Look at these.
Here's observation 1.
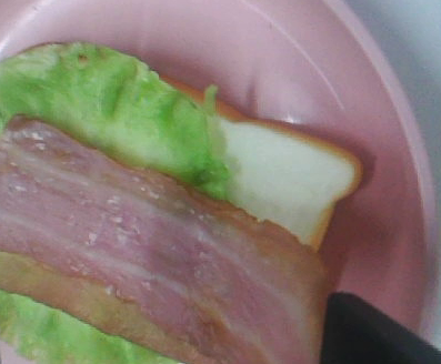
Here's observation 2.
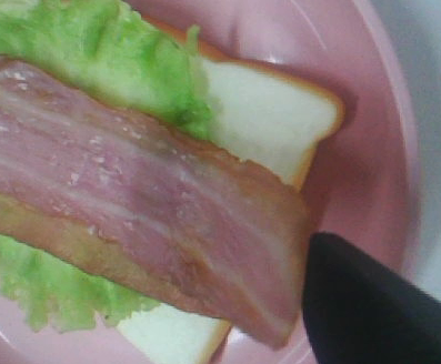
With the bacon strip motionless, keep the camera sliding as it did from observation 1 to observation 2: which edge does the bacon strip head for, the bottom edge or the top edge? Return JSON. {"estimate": "the top edge"}
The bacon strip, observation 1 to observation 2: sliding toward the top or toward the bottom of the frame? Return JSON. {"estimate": "toward the top"}
